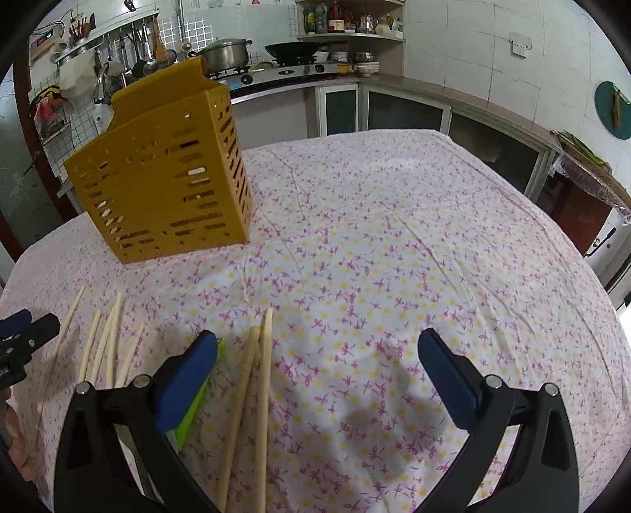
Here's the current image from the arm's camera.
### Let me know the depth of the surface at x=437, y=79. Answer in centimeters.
That's 117.5 centimeters.

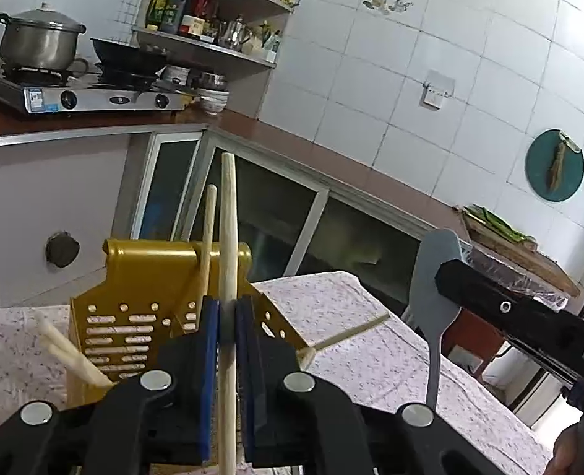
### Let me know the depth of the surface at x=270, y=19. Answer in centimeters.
That's 179.8 centimeters.

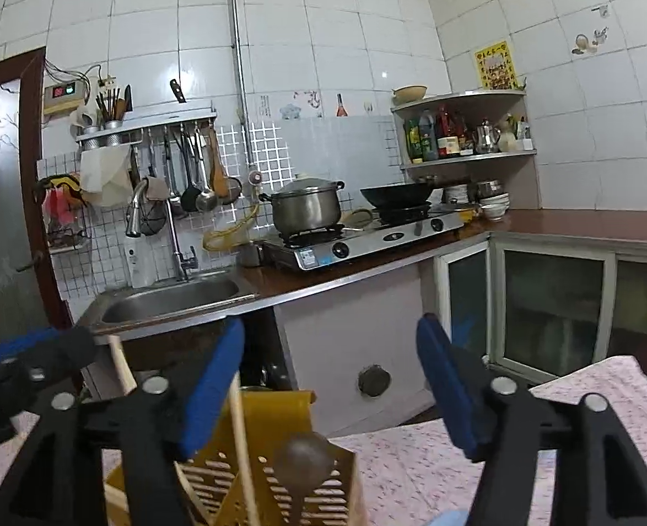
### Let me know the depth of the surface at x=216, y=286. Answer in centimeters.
That's 113.2 centimeters.

